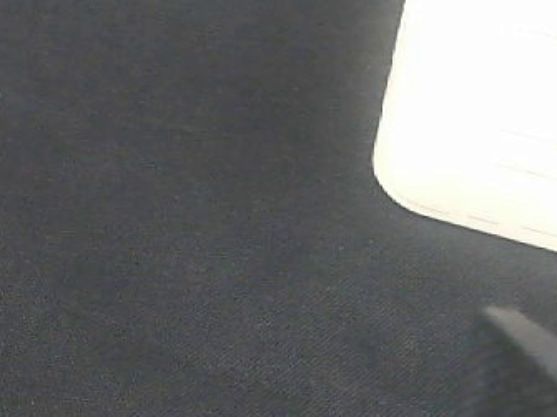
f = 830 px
1. Given the point at (175, 200) and the point at (72, 416), return the one closer to the camera.
point at (72, 416)
2. From where this photo was taken, how far away is the point at (288, 93)? Give it in centimeters. Leave out the unit.
49.2
3. Estimate the camera's range to the point at (62, 308). Give it in centimeters. Leave out the unit.
39.2
